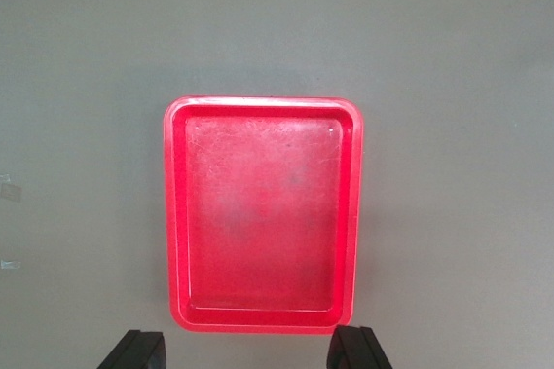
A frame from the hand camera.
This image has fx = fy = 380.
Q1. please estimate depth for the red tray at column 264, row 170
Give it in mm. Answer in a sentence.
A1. The red tray at column 264, row 170 has a depth from the camera of 536 millimeters.

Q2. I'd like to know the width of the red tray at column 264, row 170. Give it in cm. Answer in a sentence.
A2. The width of the red tray at column 264, row 170 is 26.3 centimeters.

